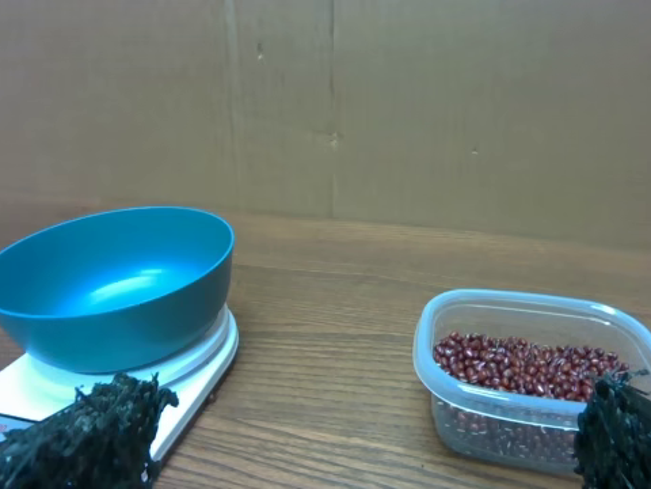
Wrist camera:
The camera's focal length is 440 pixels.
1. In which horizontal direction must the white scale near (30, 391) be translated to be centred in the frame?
right
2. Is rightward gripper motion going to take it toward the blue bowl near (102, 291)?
No.
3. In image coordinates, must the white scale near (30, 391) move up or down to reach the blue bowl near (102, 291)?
up
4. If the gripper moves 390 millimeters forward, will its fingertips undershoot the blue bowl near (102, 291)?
No.
